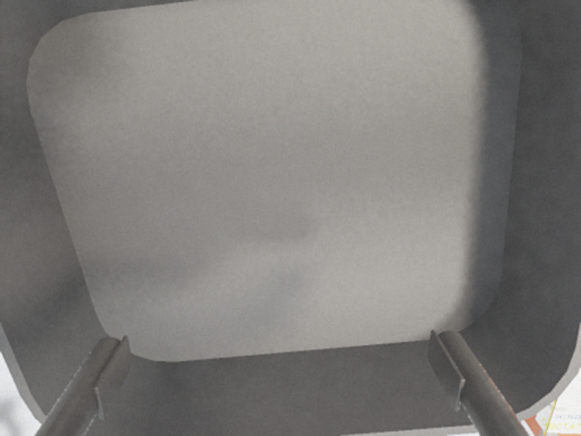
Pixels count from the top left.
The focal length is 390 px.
What's the distance from my viewpoint to the spot at 574,175? Give it in centimetres. No need to be exact. Leave out the unit. 15
Estimate the real-world distance between the spot at 217,1 and the bin located at 289,208. Give it in centimetres. No need to be exact. Leave out the unit. 10
how far away is the bin located at 289,208 from the camera in this shot
Give it in centimetres. No need to be exact. Leave out the unit. 20
How far is it from the spot at 86,145 over to the spot at 451,429? Give it in centimetres. No need to be exact. Leave out the unit. 22
i need the depth for the spot at 280,86
Give it in centimetres. No need to be exact. Leave out the unit. 18
Let me know whether the spot at 451,429 is farther from the camera than 30 cm. nope
the depth at the spot at 86,145? Give it in centimetres. No need to be exact. Leave out the unit. 19
